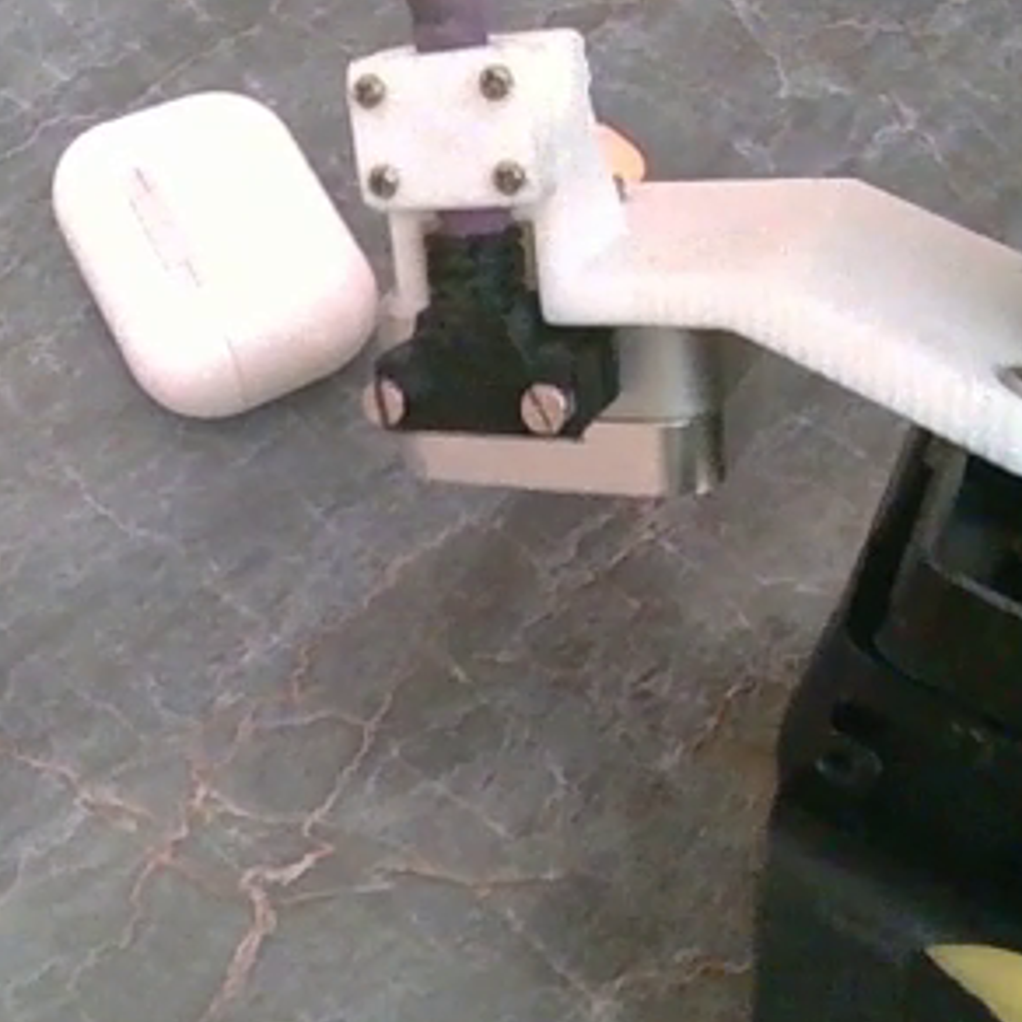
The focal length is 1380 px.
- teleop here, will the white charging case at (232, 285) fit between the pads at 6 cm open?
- yes
